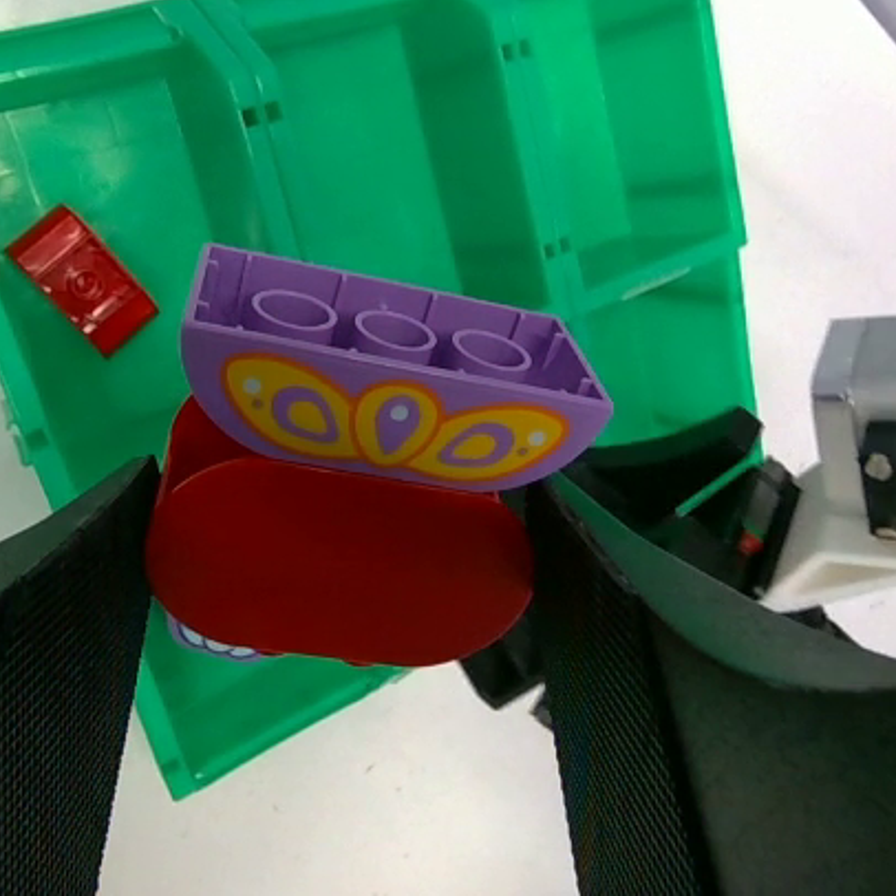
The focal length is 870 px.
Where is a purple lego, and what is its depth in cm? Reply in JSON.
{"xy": [332, 367], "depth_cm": 11.0}
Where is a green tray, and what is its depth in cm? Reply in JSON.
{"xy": [488, 122], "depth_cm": 39.1}
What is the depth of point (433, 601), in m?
0.141
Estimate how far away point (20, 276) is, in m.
0.363
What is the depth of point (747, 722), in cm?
5.8
